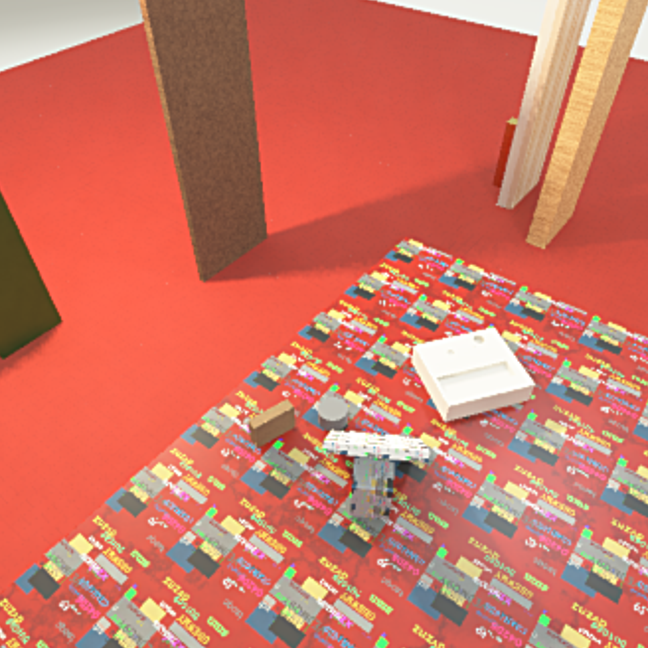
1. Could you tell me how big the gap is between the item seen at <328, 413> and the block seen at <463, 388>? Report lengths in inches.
about 6.6 inches
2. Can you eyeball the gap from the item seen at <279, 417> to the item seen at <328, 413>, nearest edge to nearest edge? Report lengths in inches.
about 1.7 inches
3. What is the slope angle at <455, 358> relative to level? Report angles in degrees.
about 1 degree
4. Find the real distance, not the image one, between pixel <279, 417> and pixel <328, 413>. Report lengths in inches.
about 3.5 inches
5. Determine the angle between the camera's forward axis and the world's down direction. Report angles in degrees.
about 47 degrees
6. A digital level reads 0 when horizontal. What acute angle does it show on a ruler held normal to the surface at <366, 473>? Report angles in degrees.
about 90 degrees
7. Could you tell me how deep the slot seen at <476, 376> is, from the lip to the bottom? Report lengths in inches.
about 0.4 inches
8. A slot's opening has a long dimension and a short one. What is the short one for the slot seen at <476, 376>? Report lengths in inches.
about 1.5 inches
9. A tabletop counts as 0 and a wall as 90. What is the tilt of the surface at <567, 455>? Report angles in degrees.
about 0 degrees
